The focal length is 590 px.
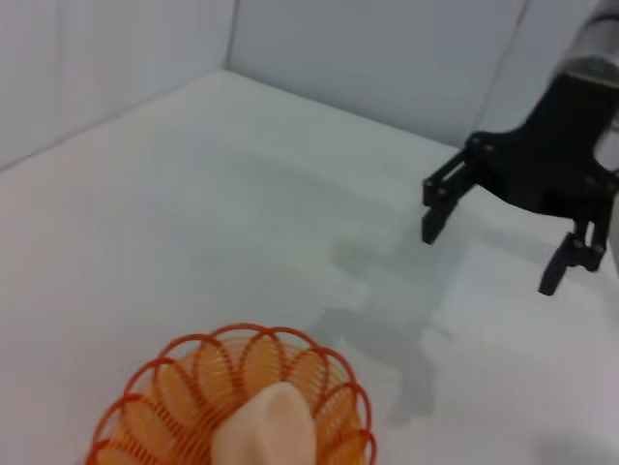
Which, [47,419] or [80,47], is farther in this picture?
[80,47]

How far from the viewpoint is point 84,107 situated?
0.598 meters

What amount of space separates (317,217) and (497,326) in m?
0.198

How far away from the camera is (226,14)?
2.737 feet

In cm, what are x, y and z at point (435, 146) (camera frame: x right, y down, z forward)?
(18.8, -12.5, 83.8)

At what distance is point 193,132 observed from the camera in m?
0.685

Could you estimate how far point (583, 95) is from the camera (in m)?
0.346

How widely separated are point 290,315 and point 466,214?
310mm

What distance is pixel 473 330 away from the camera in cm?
49.9

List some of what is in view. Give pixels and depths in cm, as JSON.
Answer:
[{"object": "basket", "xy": [184, 393], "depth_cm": 33.3}, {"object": "pastry", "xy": [266, 425], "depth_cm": 29.1}]

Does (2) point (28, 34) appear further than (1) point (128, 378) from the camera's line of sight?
Yes

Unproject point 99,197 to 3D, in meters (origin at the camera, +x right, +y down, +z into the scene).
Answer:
(-0.181, -0.034, 0.526)

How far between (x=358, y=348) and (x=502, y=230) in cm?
30.2

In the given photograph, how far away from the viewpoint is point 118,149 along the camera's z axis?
23.88 inches

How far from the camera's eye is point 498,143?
0.376 meters

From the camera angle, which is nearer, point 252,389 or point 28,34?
point 252,389

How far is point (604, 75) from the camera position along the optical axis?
1.106ft

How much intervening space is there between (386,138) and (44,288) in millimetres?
530
